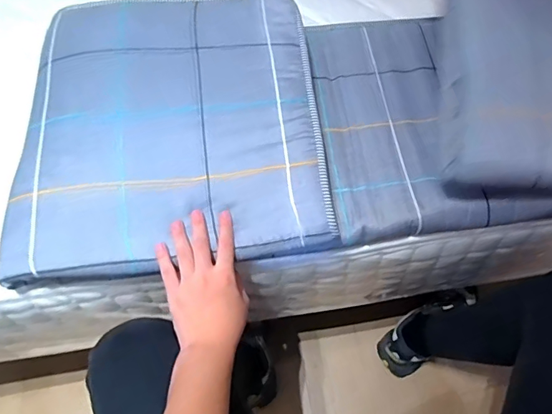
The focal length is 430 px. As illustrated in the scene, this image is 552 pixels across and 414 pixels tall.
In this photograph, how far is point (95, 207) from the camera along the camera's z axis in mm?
566

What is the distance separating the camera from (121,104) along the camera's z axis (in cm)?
60.7

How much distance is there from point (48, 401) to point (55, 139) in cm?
63.3

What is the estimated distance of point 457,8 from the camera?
21.17 inches

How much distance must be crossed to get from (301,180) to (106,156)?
25.6 cm

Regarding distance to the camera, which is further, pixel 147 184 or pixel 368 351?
pixel 368 351

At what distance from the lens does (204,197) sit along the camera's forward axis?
0.586 m

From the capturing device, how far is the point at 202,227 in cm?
56.7

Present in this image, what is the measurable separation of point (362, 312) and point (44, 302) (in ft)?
2.184

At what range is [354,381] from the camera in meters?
0.978

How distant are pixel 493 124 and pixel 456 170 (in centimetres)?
7.9

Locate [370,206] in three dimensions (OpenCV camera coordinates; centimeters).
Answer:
(13.6, -0.2, 59.7)

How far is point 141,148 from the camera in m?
0.597

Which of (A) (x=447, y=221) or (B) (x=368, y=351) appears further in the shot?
(B) (x=368, y=351)

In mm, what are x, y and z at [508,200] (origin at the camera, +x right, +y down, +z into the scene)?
(336, -10, 582)

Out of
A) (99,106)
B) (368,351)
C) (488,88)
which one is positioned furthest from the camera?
(368,351)

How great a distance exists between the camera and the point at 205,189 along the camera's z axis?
1.924 ft

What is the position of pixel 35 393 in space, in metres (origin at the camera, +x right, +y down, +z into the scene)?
(-0.483, 0.379, 0.974)

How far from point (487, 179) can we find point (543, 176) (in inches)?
2.89

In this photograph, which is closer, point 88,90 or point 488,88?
point 488,88

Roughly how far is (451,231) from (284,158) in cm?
27.2

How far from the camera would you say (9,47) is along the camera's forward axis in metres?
0.900

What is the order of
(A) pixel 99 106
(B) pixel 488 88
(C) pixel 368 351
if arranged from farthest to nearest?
(C) pixel 368 351, (A) pixel 99 106, (B) pixel 488 88
